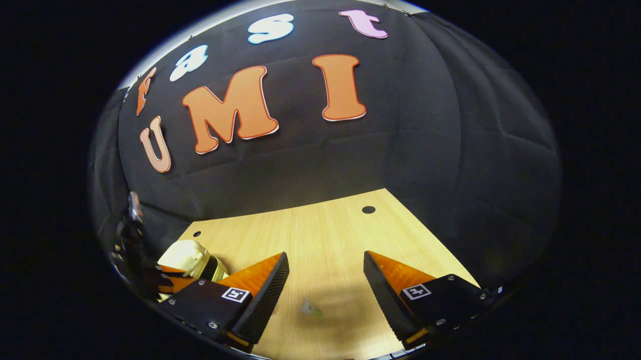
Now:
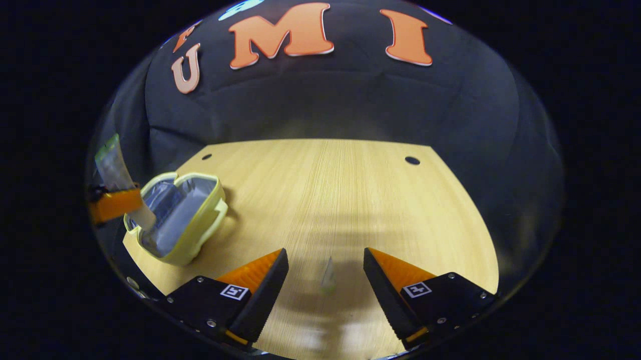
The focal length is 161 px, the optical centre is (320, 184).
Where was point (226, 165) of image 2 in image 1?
[217, 241]
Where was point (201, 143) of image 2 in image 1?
[187, 220]
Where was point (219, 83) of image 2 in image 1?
[190, 167]
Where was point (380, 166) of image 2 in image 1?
[342, 222]
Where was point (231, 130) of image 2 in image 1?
[211, 208]
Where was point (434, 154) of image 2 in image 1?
[388, 195]
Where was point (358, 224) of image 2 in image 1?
[331, 275]
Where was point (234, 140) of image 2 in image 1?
[216, 216]
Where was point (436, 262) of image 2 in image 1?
hidden
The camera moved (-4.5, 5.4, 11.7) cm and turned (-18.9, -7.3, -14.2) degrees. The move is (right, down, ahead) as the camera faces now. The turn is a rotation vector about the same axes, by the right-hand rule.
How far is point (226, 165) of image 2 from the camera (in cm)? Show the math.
Match in image 1: (217, 241)
Lens distortion: too large to triangulate
Depth by eye ≈ 51.7 cm
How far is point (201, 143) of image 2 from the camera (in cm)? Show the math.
Match in image 1: (187, 220)
Lens distortion: too large to triangulate
Depth by eye ≈ 68.2 cm
